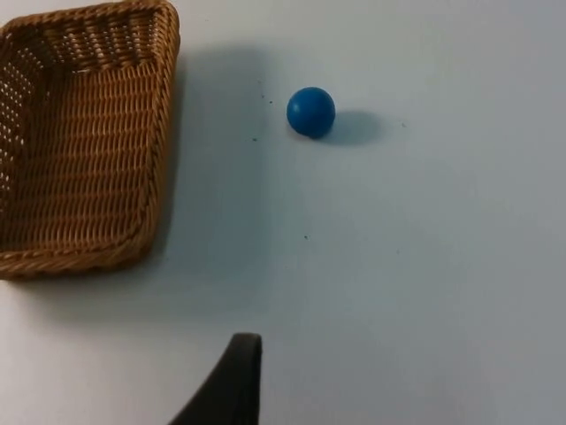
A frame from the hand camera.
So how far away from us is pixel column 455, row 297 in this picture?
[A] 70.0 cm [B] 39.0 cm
[B]
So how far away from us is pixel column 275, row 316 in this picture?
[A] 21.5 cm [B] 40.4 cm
[B]
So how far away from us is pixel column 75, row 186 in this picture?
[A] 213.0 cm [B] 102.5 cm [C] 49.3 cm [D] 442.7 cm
[C]
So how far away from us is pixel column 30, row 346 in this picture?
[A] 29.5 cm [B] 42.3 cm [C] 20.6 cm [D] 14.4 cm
[B]
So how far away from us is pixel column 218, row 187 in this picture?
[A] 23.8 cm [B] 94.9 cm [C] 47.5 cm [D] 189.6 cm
[C]
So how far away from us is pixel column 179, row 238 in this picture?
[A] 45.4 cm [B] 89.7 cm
[A]
